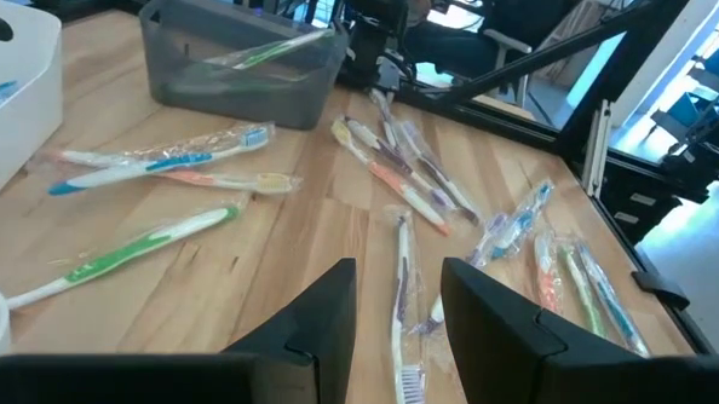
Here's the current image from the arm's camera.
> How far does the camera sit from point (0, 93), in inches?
11.9 in.
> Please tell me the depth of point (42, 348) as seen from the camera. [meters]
0.197 m.
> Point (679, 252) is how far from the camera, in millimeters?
2419 mm.
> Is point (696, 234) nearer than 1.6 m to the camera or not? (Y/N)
N.
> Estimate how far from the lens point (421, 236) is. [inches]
14.3 in.
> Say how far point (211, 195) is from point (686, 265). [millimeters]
2920 mm.
